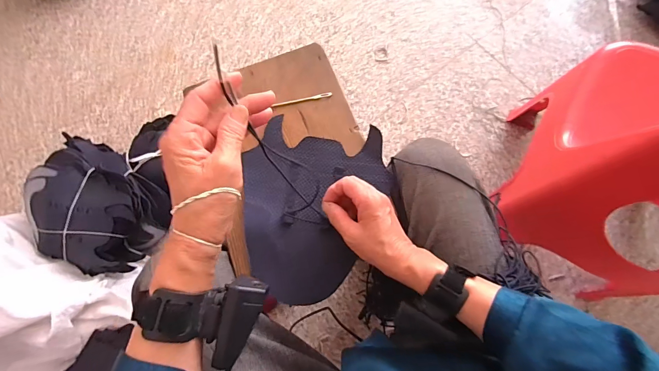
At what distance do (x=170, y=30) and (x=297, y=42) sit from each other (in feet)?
1.294

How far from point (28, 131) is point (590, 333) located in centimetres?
129.7

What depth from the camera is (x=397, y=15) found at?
103.6 cm

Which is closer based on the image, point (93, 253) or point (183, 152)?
point (183, 152)

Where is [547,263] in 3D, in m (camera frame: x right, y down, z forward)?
(0.526, 0.188, 0.820)

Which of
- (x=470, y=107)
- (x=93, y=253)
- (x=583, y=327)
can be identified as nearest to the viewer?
(x=583, y=327)

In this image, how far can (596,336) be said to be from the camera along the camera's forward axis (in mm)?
286

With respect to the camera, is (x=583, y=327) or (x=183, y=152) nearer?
(x=183, y=152)

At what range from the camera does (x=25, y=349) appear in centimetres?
65.1

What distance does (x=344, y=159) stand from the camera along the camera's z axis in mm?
481

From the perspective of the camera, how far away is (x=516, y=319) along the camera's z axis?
0.309 m

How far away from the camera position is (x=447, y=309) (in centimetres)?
34.7

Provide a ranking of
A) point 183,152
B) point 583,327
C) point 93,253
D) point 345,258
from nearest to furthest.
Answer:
point 183,152, point 583,327, point 345,258, point 93,253

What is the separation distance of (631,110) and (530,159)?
0.620 ft

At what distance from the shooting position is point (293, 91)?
0.516m

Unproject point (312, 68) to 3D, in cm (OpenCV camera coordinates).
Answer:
(-2.6, -18.1, 52.4)

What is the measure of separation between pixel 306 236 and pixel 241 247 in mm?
91

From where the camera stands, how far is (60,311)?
0.622 metres

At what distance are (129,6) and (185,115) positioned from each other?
109.1cm

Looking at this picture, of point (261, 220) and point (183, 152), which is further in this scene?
point (261, 220)

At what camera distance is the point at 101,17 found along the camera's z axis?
106.8cm

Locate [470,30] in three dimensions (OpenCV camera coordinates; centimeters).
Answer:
(41.9, -45.9, 100.8)

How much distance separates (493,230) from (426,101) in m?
0.599
